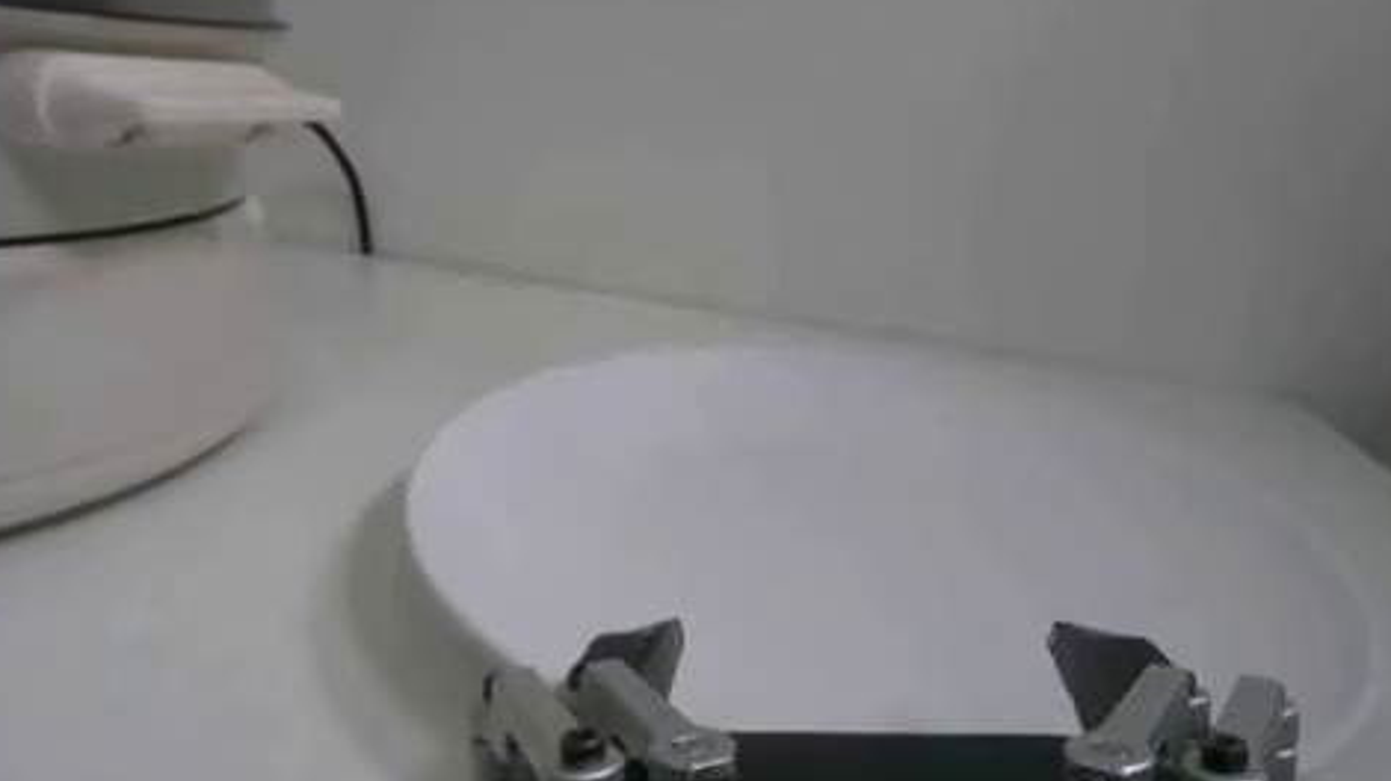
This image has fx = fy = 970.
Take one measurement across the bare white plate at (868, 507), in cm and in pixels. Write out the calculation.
True size ≈ 29.8 cm
Edge pixels: (411, 514), (1344, 576)
Size in the image = √((1344 - 411)² + (576 - 514)²) = 935 px
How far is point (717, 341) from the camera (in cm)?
58.8
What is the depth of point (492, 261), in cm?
65.4
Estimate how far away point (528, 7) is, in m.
0.59
